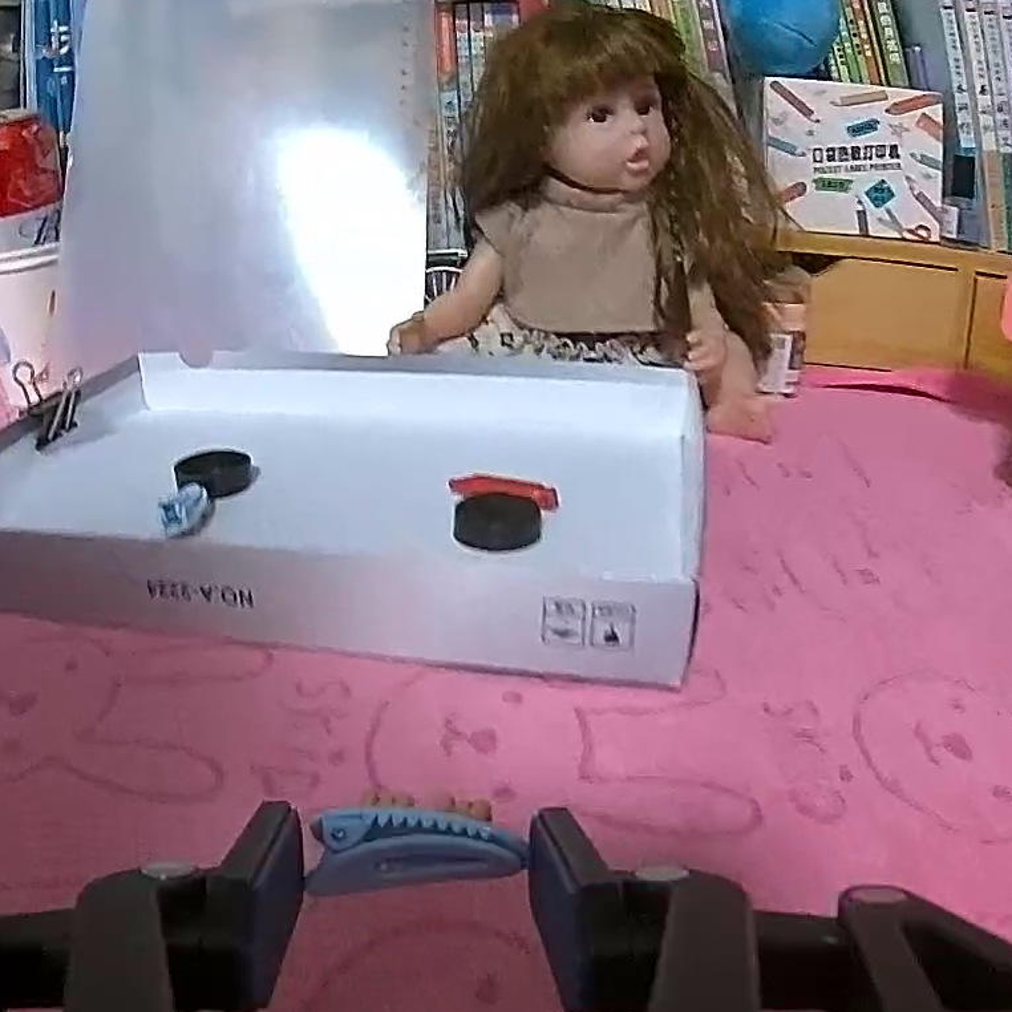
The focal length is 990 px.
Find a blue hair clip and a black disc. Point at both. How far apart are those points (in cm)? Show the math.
Blue hair clip: at (375, 849), depth ≈ 14.5 cm
Black disc: at (486, 519), depth ≈ 36.9 cm
Difference across the image ≈ 7.3 cm
Depth difference = 36.9 - 14.5 = 22.4 cm
Distance = √(difference across the image² + depth difference²) = √(7.3² + 22.4²) = 23.6 cm
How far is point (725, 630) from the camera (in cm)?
31.6
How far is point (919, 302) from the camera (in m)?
0.538
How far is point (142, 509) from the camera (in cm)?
40.5
